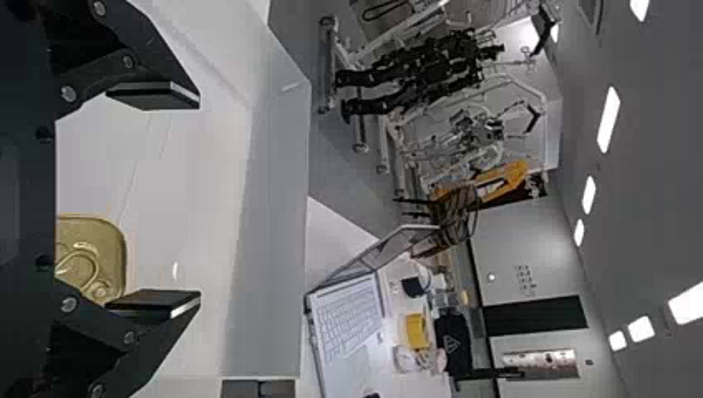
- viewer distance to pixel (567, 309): 6617 mm.
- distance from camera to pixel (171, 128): 324 mm.
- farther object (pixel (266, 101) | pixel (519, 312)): Pixel (519, 312).
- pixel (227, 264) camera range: 364 mm.
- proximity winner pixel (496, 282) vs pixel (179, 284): Pixel (179, 284).
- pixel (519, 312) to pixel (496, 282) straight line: 677 mm.
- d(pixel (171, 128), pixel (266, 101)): 157 mm.
